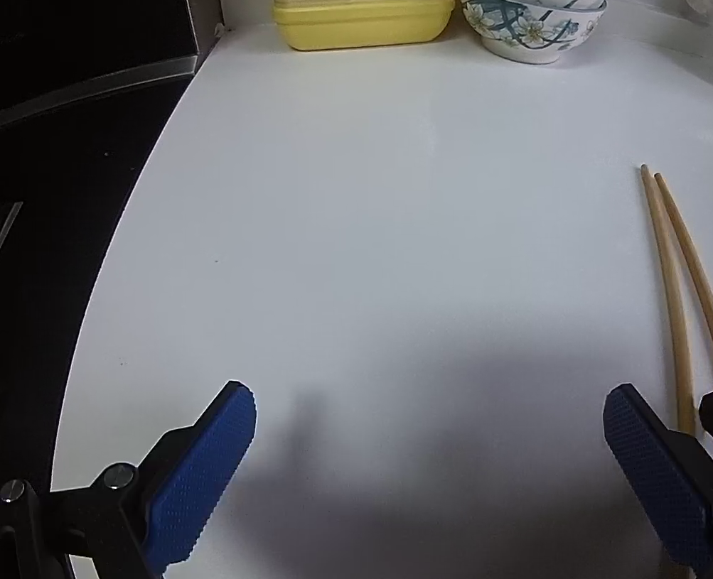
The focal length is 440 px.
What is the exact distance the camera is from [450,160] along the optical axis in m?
0.222

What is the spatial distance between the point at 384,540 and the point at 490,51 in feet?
1.090

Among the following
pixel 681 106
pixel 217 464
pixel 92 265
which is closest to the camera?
pixel 217 464

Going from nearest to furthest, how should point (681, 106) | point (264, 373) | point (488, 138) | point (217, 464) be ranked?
point (217, 464)
point (264, 373)
point (488, 138)
point (681, 106)

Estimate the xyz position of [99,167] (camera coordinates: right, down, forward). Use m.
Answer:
(-0.175, -0.076, 0.247)

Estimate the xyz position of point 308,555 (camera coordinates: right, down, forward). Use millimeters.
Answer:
(-19, 88, 126)

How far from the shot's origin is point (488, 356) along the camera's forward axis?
16.0cm

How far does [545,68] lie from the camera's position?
0.920 ft

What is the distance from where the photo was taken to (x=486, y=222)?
0.645 ft

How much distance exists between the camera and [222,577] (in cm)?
12.2

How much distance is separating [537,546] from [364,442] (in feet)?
0.231

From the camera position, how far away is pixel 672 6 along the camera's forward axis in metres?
0.285

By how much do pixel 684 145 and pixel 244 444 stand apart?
1.030ft

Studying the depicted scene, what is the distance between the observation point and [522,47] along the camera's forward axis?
26.4cm

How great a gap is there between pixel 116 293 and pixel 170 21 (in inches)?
8.93

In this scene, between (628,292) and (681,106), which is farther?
(681,106)

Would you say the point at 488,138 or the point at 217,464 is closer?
the point at 217,464

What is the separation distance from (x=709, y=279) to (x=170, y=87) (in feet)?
1.253

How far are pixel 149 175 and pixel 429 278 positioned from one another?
17.6 cm

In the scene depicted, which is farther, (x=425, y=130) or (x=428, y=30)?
(x=428, y=30)

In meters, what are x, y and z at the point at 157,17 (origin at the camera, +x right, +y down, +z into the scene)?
(-0.168, -0.207, 0.270)

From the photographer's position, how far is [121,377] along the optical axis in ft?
0.543

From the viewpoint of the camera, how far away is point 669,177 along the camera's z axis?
8.23 inches
